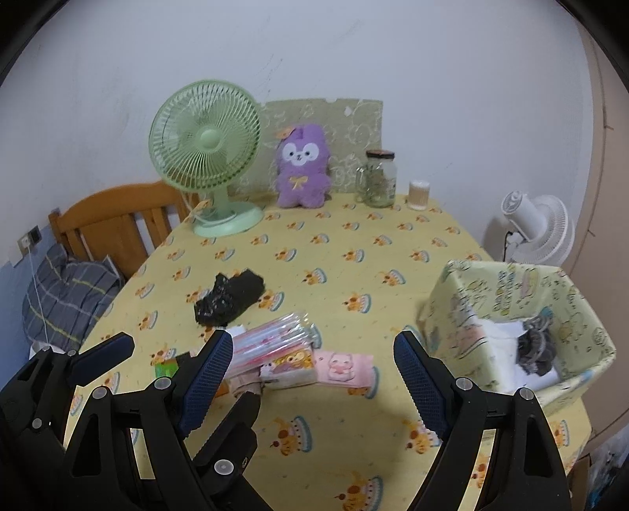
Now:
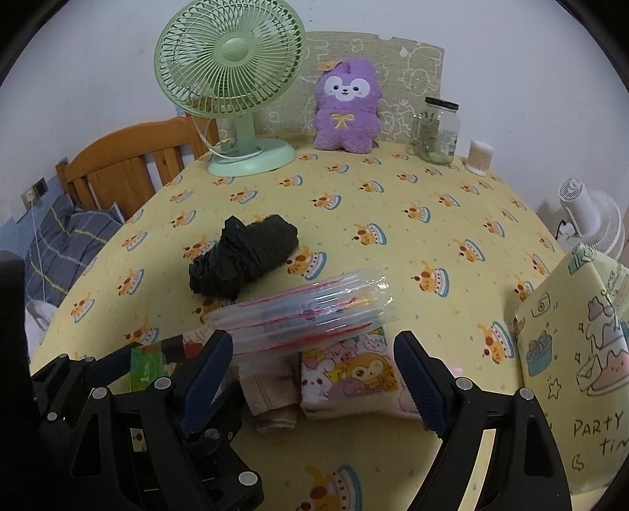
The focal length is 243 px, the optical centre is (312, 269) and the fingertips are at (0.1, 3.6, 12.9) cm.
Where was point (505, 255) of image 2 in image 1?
[425, 276]
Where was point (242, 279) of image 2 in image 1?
[229, 313]
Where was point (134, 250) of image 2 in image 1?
[146, 297]
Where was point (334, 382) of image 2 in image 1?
[277, 365]
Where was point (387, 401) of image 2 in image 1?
[312, 374]
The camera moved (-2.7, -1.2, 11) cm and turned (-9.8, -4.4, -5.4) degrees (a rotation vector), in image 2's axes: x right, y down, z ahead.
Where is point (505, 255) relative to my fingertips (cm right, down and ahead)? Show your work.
Same point in image 1: (425, 276)
Lens distortion: too large to triangulate
Estimated depth ≈ 22.0 cm
Right of the camera ≈ 22.8 cm
Down from the camera ≈ -1.7 cm
From the fingertips = (right, down, depth) - fingertips = (22.8, -1.7, 22.0) - (0.1, 3.6, 12.9) = (22.7, -5.3, 9.1) cm
Is that point where the fingertips would close? no
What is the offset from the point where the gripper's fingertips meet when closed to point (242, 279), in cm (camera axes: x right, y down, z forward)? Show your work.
Same point in image 1: (229, 313)
Lens distortion: too large to triangulate
Estimated depth ≈ 18.4 cm
Right of the camera ≈ -5.5 cm
Down from the camera ≈ 0.8 cm
From the fingertips = (right, down, depth) - fingertips = (-5.5, 0.8, 18.4) - (0.1, 3.6, 12.9) = (-5.6, -2.8, 5.5) cm
Is that point where the fingertips would close? no
